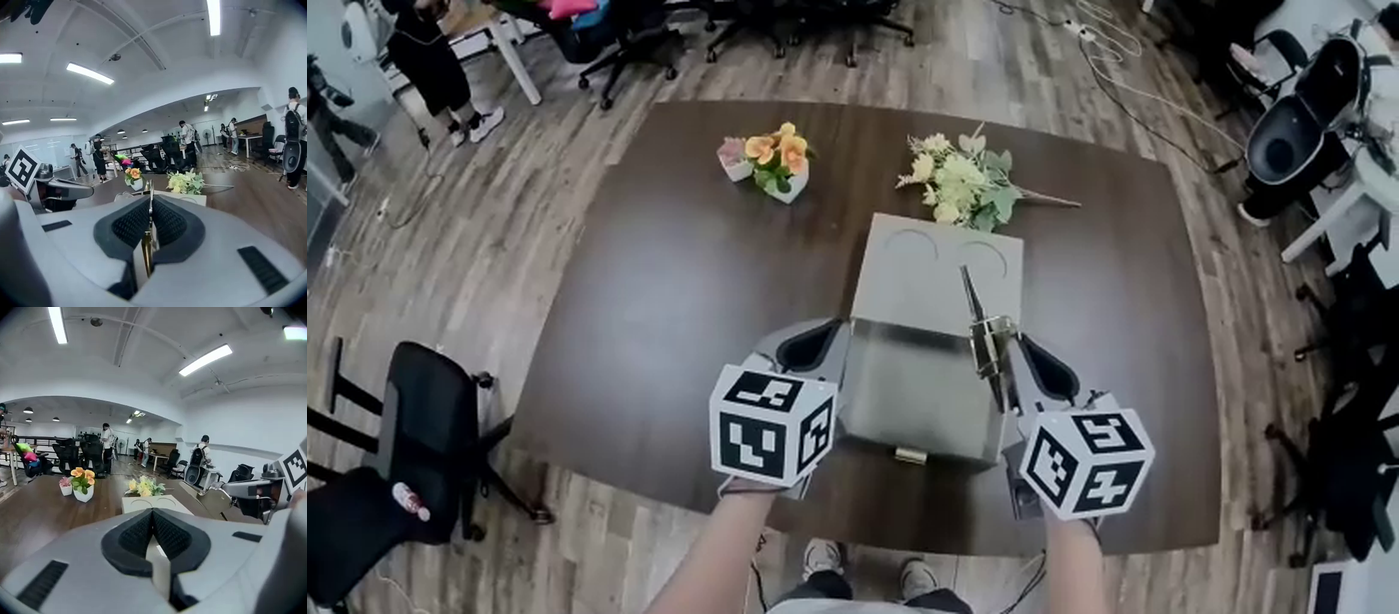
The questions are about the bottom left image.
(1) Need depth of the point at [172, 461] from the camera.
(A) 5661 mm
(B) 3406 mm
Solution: (B) 3406 mm
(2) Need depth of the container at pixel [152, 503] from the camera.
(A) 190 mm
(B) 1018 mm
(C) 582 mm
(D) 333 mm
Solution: (D) 333 mm
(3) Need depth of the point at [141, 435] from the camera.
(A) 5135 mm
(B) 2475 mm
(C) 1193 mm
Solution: (A) 5135 mm
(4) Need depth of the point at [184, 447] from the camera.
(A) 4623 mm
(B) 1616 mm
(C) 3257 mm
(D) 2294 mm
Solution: (C) 3257 mm
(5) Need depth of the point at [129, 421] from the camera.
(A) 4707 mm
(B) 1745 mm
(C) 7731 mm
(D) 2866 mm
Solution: (A) 4707 mm
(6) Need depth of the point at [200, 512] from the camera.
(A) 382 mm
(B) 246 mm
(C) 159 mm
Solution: (A) 382 mm
